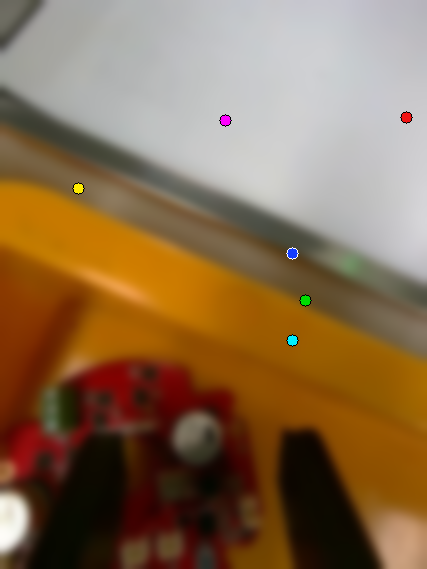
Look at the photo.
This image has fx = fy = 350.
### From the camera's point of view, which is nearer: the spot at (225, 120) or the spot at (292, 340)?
The spot at (292, 340)

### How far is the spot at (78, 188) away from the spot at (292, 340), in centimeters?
11.7 cm

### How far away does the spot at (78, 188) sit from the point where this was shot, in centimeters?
15.3 cm

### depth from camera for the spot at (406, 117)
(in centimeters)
16.8 cm

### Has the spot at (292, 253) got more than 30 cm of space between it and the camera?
Nope

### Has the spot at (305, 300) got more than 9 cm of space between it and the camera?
Yep

